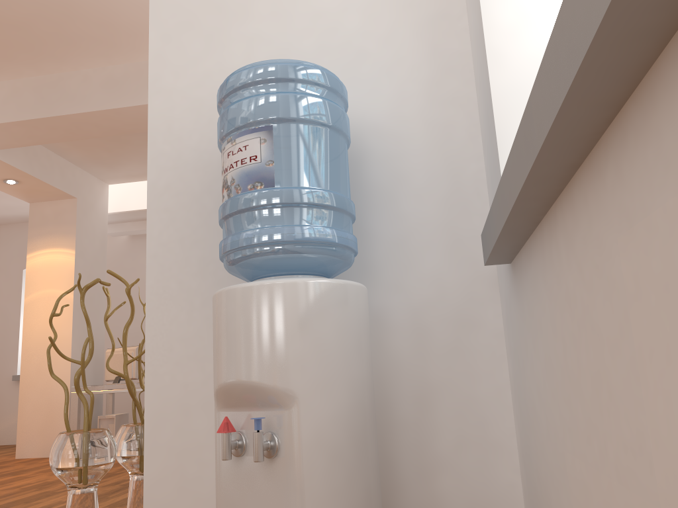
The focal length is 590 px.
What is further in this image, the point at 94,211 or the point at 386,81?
the point at 94,211

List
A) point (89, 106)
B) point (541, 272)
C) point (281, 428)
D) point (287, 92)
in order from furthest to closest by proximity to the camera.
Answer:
1. point (89, 106)
2. point (287, 92)
3. point (281, 428)
4. point (541, 272)

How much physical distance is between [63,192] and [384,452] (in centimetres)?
630

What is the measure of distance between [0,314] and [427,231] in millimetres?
9186

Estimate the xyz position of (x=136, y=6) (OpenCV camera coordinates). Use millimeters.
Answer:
(-1473, -1800, 4262)

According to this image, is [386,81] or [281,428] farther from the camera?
[386,81]

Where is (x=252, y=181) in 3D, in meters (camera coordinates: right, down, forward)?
(-0.22, -0.18, 1.48)

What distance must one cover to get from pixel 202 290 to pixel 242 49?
2.79ft

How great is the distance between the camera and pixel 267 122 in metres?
1.50

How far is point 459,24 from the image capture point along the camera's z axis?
1.94 m

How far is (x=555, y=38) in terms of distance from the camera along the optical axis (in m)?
0.60

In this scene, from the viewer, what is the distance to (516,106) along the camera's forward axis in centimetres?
154

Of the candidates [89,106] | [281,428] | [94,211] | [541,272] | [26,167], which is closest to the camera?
[541,272]

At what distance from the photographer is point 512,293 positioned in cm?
150

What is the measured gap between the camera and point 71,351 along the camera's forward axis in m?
6.73

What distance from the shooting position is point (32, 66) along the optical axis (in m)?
4.96

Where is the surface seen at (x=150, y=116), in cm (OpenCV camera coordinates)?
(-66, -48, 205)

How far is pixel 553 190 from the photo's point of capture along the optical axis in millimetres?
884

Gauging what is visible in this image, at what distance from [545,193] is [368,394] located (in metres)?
0.74

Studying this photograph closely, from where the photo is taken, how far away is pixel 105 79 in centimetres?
500

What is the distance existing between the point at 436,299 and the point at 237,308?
0.65 m

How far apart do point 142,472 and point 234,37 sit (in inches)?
61.6

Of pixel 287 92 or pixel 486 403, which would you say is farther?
pixel 486 403
